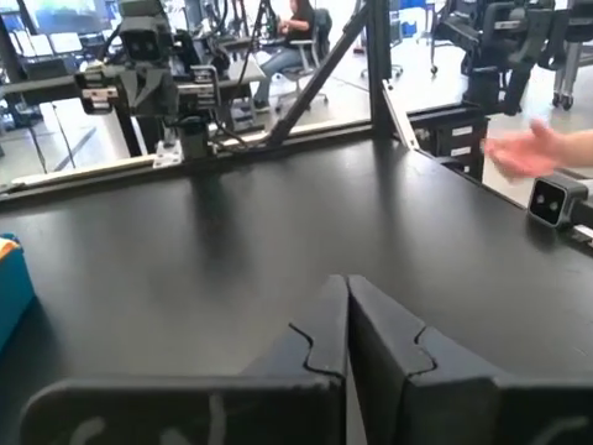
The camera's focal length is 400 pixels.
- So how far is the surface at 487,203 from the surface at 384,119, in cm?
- It comes to 34.0 centimeters.
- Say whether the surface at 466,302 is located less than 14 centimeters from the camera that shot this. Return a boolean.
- False
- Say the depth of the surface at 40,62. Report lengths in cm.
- 123.0 centimeters or so.
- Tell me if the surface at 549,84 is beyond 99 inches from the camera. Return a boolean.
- True
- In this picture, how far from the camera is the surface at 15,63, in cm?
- 122.0 centimeters or so.
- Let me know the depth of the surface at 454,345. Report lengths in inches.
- Maybe 2.6 inches.
